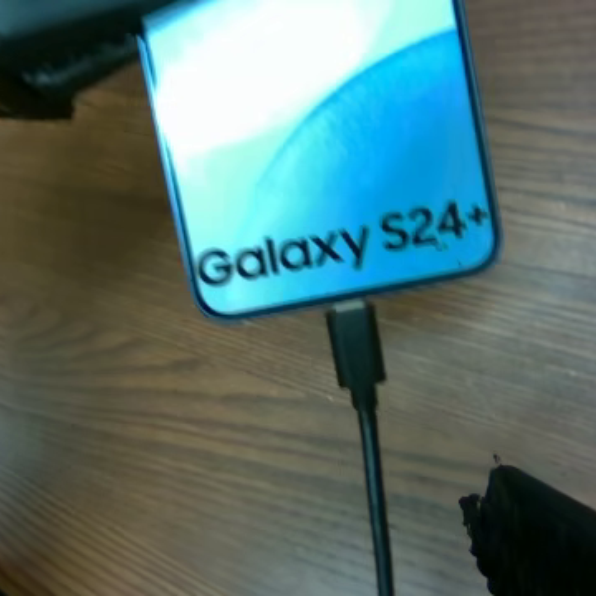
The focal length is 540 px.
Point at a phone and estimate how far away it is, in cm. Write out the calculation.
Pixel: (317, 98)
Endpoints: (166, 168), (481, 113)
Apparent span = sqrt((481 - 166)^2 + (168 - 113)^2) = 320 px
Actual span: about 7.5 cm
Depth = focal length * actual span / apparent span = 540 * 7.5 / 320 = 12.7 cm
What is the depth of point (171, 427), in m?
0.332
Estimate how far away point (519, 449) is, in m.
0.245
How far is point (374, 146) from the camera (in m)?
0.125
